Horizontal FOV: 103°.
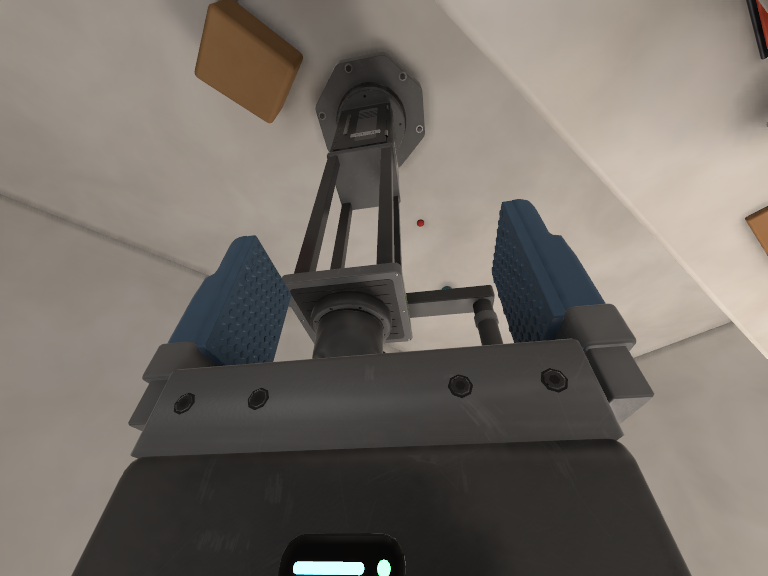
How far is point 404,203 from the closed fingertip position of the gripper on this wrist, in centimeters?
132.0

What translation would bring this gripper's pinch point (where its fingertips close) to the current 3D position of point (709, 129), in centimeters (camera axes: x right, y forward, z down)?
(50.1, 33.7, -22.9)

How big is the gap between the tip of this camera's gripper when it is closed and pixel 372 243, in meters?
1.457

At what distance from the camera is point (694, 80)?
1.381 ft

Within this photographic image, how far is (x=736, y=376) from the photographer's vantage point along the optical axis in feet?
6.302

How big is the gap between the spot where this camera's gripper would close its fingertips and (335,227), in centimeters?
141.6

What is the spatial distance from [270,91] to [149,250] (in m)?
1.208

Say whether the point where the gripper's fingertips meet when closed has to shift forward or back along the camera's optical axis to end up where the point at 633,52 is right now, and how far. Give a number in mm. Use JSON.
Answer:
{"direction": "forward", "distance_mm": 268}

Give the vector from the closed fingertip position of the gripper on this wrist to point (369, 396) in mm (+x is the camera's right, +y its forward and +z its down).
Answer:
(-2, -68, 37)

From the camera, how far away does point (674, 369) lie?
217.7cm

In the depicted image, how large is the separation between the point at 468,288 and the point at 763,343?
1076 millimetres

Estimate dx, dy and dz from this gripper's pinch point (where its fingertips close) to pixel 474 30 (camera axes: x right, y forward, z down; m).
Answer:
(0.115, 0.254, -0.310)

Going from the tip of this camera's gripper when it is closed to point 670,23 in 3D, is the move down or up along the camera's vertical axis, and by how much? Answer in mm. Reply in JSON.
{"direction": "up", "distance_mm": 313}

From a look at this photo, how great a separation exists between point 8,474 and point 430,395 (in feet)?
5.348

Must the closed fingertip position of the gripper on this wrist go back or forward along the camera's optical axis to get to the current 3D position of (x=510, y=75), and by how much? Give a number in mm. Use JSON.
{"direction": "forward", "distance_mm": 290}

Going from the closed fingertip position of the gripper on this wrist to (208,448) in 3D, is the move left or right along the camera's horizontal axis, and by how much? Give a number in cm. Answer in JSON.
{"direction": "left", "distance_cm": 3.4}

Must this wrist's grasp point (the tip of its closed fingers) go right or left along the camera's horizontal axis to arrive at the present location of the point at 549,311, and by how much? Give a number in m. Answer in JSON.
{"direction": "right", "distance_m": 0.044}

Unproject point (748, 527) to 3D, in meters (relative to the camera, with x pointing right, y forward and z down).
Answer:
(1.990, 1.665, 1.307)

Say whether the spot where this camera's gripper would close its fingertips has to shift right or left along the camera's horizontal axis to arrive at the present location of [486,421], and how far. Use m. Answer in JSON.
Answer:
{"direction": "right", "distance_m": 0.020}

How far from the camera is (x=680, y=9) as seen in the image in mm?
367
